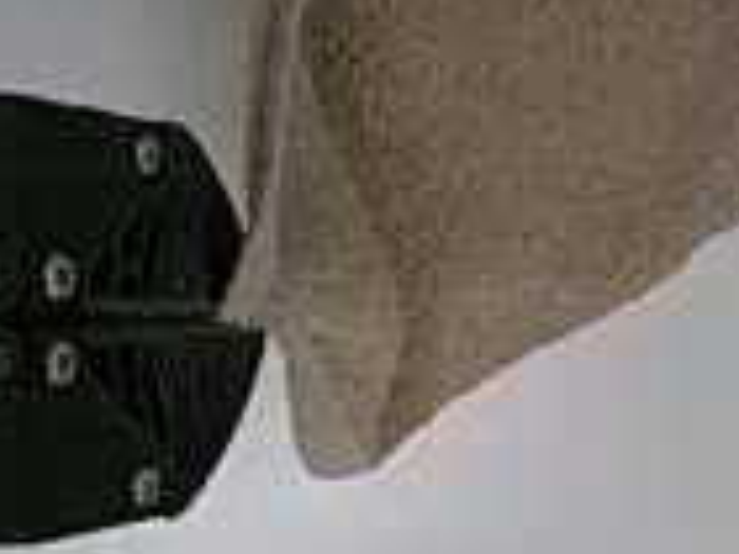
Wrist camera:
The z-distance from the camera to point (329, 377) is 286 mm.
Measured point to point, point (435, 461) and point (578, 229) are 106 mm apart.
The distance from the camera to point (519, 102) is 256 mm.
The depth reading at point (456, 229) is 268 mm.
